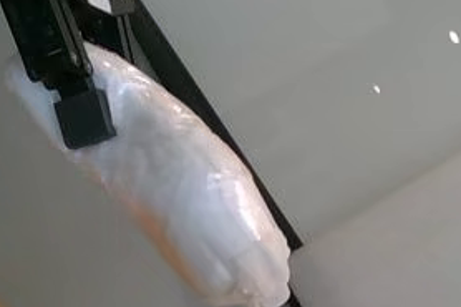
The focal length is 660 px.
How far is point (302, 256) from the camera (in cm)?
85.1
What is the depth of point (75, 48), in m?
0.238
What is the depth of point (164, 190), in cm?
23.6
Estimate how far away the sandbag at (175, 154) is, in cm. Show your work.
Real size ≈ 4.2 cm
Endpoints: (125, 203), (206, 124)
Apparent size = √((206 - 125)² + (203 - 124)²) = 113 px
Distance = focal length · real size / apparent size = 660 · 4.2 / 113 = 24.5 cm
